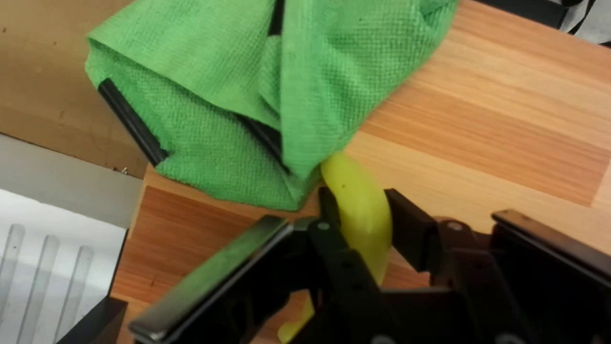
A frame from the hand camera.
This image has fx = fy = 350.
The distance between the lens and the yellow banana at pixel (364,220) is 14.9cm.
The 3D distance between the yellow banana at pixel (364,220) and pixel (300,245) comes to 3.8cm.
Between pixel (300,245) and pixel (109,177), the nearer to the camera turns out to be pixel (300,245).
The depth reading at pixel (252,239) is 11.7cm.
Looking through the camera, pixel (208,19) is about 16.7cm away.
